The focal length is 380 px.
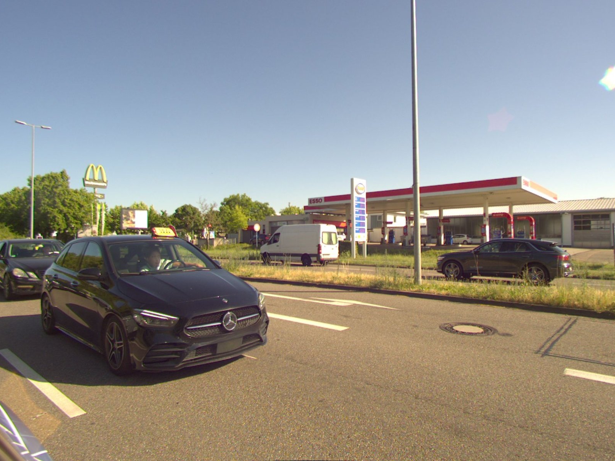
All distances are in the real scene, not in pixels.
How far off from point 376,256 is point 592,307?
22.8 meters

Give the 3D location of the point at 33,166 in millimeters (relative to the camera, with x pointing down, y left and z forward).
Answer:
(-4928, 21492, 30385)

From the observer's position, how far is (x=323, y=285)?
1090 centimetres

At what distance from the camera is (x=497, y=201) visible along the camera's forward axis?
41145 millimetres

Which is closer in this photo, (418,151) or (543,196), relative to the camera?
(418,151)

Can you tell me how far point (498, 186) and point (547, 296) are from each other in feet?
88.6

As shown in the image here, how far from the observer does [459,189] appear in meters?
33.8

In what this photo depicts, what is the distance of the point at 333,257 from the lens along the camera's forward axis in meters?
22.4

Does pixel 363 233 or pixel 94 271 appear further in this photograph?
pixel 363 233

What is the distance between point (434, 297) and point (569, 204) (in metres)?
55.9

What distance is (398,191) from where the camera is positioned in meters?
37.9

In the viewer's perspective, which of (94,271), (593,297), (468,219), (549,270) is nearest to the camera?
(94,271)

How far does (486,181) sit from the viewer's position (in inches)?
1271

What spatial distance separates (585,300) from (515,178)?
88.3 feet

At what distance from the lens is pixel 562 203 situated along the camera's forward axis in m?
55.3

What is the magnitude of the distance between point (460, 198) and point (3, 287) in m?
35.5

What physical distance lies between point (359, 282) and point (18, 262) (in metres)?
8.74

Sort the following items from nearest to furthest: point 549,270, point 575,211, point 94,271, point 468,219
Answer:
point 94,271 < point 549,270 < point 575,211 < point 468,219

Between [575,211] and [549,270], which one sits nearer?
[549,270]

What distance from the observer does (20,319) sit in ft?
23.8

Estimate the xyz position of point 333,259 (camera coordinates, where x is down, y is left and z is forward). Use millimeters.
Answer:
(1657, -1549, 22455)

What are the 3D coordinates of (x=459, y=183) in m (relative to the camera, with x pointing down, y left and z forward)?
(-4.01, -13.51, 33.80)

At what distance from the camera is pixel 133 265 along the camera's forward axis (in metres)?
6.85
